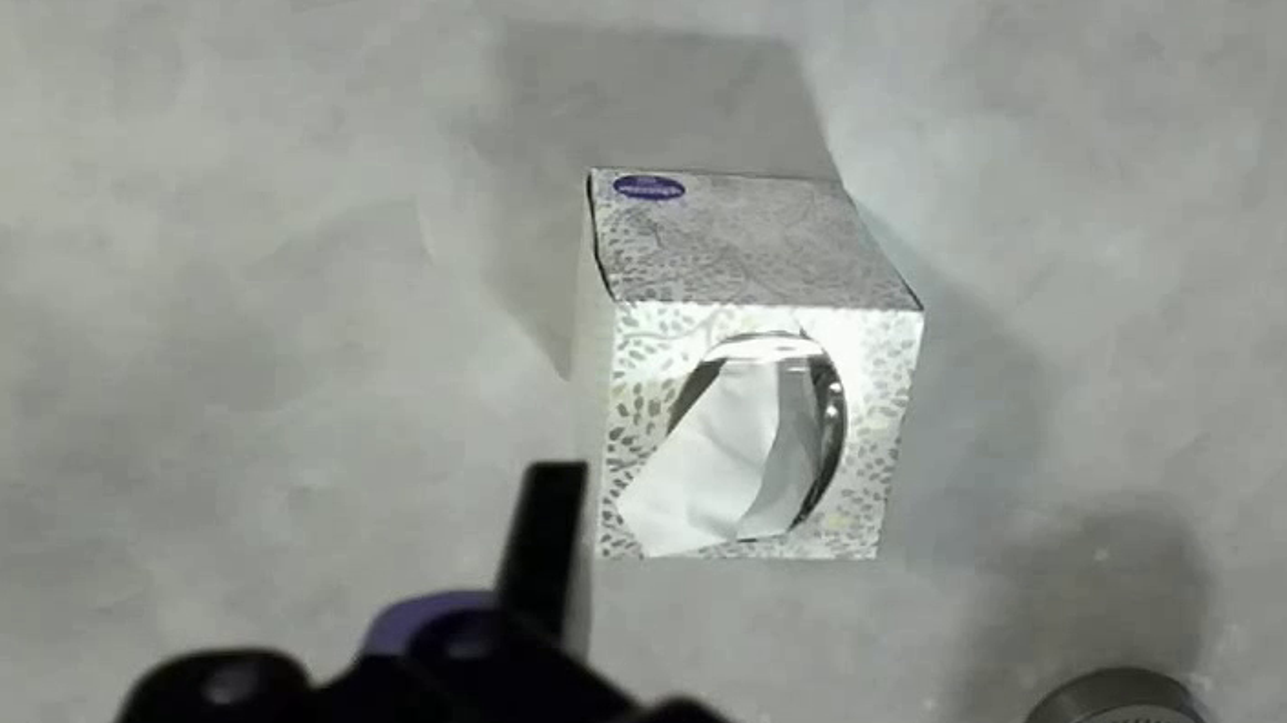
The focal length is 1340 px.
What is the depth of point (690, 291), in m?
0.471
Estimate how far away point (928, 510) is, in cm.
69.0
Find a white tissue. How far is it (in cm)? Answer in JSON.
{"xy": [723, 481], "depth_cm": 46.8}
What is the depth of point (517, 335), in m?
0.606
